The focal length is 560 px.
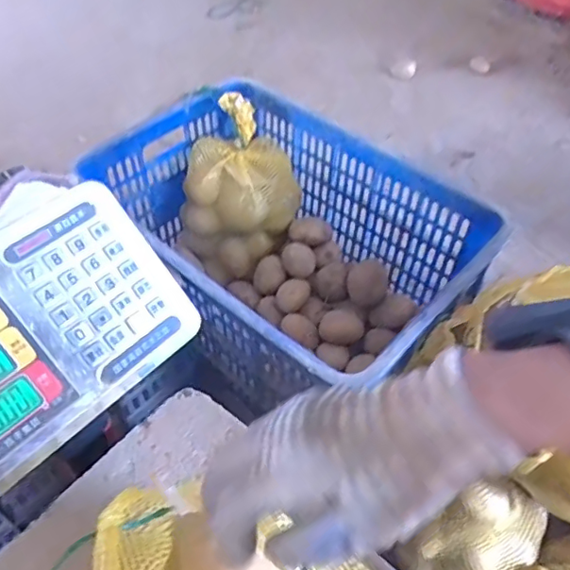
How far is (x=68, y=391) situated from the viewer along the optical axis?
436 mm

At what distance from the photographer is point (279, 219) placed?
90.8 centimetres

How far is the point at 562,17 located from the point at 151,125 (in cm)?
150.1

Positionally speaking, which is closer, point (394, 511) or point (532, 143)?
point (394, 511)

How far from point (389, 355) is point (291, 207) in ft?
1.365

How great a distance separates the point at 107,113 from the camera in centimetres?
137.7

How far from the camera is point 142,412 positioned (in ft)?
2.345

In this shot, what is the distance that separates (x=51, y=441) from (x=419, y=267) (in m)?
0.611

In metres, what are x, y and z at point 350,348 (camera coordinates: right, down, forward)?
(0.105, 0.102, 0.888)

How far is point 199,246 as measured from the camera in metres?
0.951

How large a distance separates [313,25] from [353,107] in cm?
48.6

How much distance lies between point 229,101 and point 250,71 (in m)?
0.742

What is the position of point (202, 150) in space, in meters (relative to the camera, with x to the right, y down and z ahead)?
(-0.134, -0.218, 0.899)

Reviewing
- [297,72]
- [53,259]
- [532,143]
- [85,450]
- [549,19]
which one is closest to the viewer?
[53,259]

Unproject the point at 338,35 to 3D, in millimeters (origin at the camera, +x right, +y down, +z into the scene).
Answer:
(163, -762, 1695)

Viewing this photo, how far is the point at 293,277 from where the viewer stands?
2.964 feet

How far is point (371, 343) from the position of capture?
0.876 m

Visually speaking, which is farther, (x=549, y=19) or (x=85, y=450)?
(x=549, y=19)

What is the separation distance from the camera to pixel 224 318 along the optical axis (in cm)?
67.7

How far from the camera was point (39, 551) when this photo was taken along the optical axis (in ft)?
1.541

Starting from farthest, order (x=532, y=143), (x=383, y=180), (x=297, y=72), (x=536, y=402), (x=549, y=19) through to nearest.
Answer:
(x=549, y=19) > (x=297, y=72) > (x=532, y=143) > (x=383, y=180) > (x=536, y=402)

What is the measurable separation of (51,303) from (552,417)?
1.195ft

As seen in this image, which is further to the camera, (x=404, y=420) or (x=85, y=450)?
(x=85, y=450)
